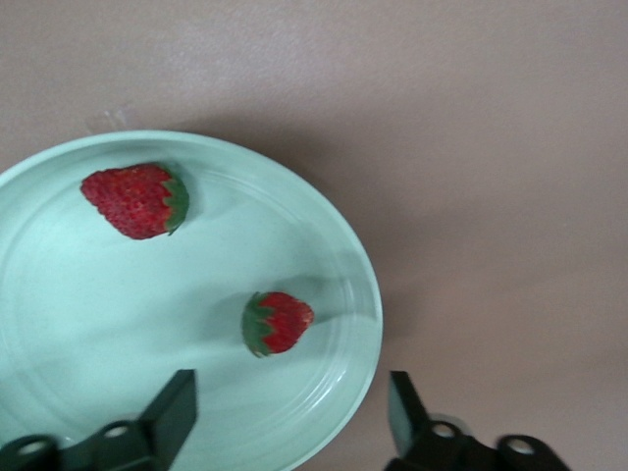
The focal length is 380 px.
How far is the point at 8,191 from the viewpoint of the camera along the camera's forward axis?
14.9cm

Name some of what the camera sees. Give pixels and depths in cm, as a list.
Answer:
- plate (59,324): 18.3 cm

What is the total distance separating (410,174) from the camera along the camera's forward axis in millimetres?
196

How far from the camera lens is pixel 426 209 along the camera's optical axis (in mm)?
203

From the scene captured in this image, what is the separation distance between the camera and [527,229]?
216 millimetres

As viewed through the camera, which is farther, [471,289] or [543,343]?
[543,343]

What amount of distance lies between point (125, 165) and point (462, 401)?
0.244 m

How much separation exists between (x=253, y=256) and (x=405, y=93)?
0.109 m

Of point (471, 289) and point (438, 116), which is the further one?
point (471, 289)

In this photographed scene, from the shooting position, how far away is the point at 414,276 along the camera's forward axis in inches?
8.47

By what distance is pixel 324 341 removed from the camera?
20.9 cm

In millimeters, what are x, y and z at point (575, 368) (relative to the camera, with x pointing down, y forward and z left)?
(88, 257, -176)

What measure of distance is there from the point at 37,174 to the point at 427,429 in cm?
16.9

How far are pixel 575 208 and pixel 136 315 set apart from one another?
247 mm

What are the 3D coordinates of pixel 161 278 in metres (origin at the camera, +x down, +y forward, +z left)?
(0.019, 0.187, 0.077)

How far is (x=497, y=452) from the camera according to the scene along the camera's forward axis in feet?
0.331

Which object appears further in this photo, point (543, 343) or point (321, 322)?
point (543, 343)

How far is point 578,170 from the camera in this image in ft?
0.687
